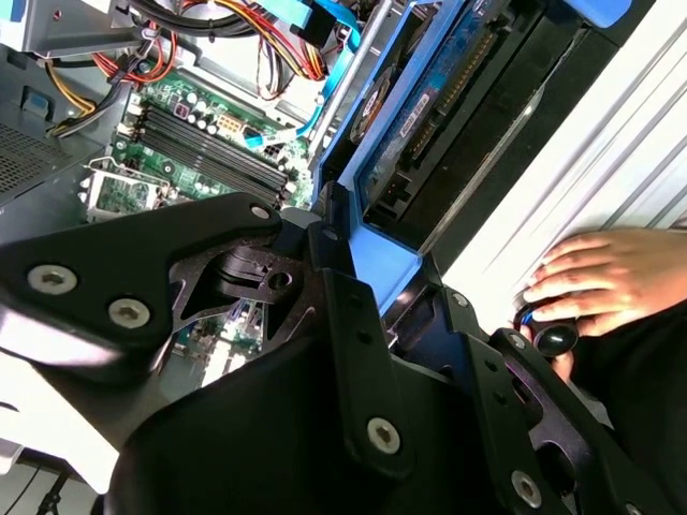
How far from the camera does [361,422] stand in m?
0.065

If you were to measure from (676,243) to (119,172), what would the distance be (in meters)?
0.532

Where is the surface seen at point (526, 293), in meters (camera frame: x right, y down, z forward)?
(0.200, 0.041, 0.460)

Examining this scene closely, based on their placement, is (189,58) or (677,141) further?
(677,141)

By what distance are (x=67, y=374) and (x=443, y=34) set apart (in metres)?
0.140

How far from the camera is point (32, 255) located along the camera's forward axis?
6.7cm

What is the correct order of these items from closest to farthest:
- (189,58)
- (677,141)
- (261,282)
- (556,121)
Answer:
(261,282) → (556,121) → (189,58) → (677,141)

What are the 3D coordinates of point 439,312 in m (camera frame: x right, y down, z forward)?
(0.028, 0.016, 0.120)

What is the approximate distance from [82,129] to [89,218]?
0.086 meters

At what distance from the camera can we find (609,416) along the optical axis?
58.4 centimetres

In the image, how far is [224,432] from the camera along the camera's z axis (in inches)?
2.42

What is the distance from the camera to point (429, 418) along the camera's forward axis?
0.081 m

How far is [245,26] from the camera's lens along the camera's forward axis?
293mm

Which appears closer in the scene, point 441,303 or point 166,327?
point 166,327

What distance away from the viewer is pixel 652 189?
16.29 inches

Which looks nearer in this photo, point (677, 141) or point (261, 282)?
point (261, 282)

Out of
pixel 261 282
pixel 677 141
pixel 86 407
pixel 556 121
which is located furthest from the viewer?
pixel 677 141

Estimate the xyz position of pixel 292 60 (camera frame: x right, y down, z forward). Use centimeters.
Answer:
(-3.4, -13.5, 29.2)

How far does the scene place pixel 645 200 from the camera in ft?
1.374

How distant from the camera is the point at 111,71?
1.024 ft

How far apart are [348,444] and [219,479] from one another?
0.059 feet

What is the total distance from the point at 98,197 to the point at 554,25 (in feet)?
1.254

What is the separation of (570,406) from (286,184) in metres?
0.320
